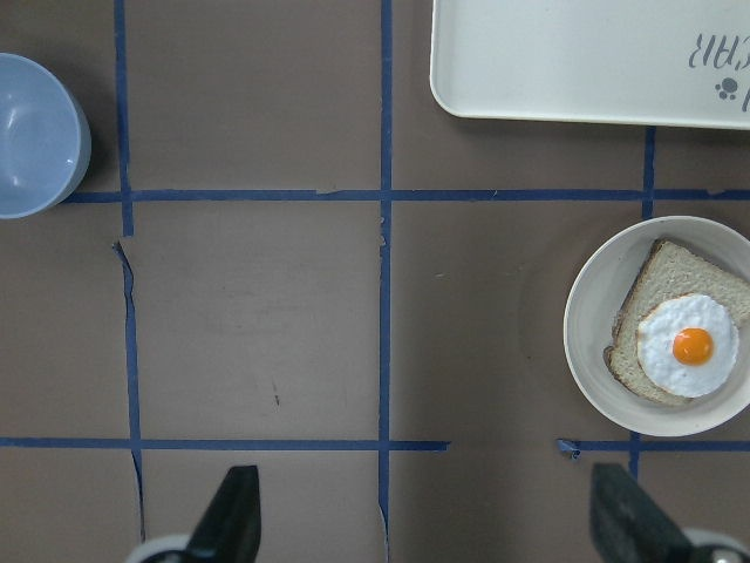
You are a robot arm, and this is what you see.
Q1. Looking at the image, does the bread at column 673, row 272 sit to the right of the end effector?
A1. yes

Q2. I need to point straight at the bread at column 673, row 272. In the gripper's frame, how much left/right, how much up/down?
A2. right by 25.1 centimeters, up by 3.2 centimeters

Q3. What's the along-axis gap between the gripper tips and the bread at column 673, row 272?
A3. 32.8 centimeters

